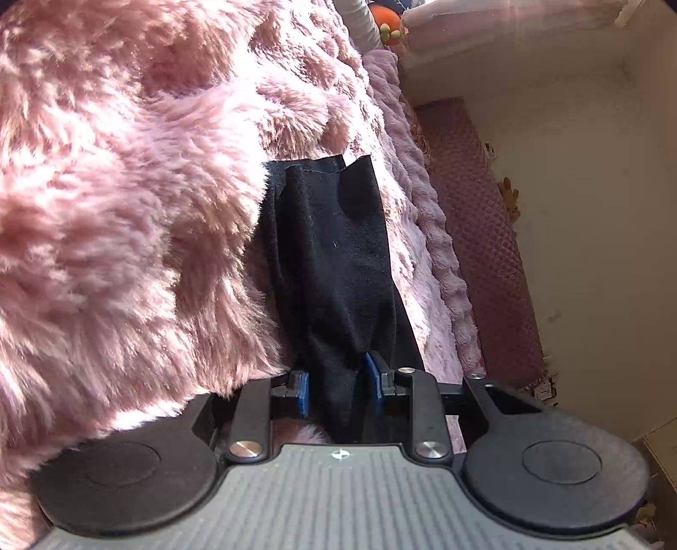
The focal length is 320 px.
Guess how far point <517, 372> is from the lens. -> Point <517, 372> lies at roughly 1.80 m from the camera.
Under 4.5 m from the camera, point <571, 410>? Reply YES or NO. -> YES
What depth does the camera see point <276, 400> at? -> The camera sees point <276, 400> at a depth of 0.09 m.
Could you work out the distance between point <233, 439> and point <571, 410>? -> The direct distance between point <233, 439> and point <571, 410> works out to 2.74 m.
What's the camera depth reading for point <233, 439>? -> Point <233, 439> lies at roughly 0.06 m from the camera.
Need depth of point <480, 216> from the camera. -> The estimated depth of point <480, 216> from the camera is 1.81 m.
